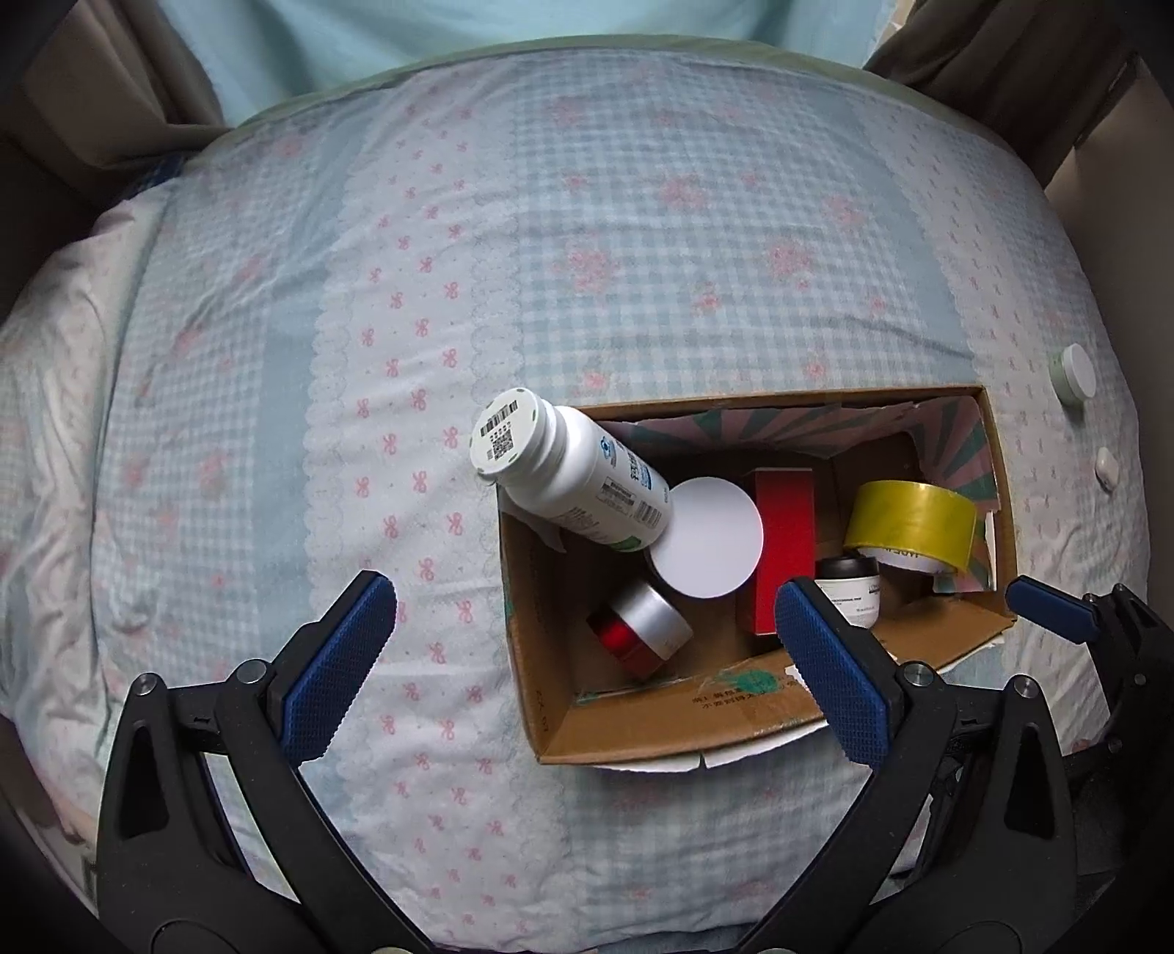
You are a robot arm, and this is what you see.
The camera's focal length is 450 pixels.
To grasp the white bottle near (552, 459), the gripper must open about 4.5 centimetres.
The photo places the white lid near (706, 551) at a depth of 23.9 centimetres.
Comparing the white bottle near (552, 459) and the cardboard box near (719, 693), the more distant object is the cardboard box.
